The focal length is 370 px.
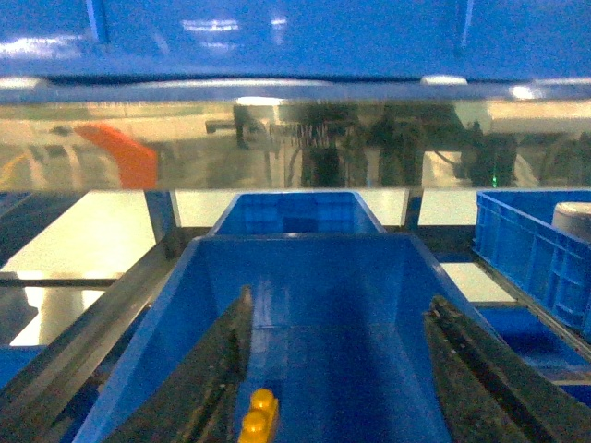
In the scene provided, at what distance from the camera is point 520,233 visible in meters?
0.811

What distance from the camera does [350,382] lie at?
0.538 metres

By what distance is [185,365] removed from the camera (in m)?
0.074

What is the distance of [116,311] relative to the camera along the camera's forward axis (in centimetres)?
73.6

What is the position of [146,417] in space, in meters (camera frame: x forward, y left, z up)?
(0.063, 0.027, -0.032)

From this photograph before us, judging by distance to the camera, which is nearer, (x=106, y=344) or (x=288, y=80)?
(x=288, y=80)

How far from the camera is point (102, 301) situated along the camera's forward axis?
0.711 metres

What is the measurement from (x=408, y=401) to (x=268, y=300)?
26.2 centimetres

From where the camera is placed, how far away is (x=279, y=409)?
49.9 cm

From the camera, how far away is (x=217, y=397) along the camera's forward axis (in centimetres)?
7.4

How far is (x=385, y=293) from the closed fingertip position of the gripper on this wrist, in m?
0.544

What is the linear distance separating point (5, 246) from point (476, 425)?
0.619 m

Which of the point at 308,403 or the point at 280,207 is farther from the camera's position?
the point at 280,207

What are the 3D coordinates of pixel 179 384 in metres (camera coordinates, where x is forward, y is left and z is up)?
(0.069, 0.024, -0.029)

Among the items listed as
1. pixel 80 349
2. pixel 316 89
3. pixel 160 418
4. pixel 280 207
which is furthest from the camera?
pixel 280 207

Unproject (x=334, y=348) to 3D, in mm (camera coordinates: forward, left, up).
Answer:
(602, -44, -191)

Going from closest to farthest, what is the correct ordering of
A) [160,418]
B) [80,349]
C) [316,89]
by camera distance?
[160,418], [316,89], [80,349]

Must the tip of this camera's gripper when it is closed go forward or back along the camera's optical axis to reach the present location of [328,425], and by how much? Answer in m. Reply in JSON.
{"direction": "forward", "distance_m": 0.375}

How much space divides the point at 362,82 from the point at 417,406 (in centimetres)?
45.6

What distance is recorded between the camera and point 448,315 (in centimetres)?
8.8

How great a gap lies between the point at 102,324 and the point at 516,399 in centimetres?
75.9

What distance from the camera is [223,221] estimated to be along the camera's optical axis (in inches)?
30.20

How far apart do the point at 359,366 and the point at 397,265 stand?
16.8 centimetres

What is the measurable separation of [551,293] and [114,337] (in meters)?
0.809

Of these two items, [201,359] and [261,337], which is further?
[261,337]

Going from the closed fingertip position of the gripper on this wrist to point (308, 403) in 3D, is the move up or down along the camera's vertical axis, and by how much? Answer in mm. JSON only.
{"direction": "down", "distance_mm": 214}

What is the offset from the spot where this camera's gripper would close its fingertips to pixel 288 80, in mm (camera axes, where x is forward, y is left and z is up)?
(72, 17, 91)
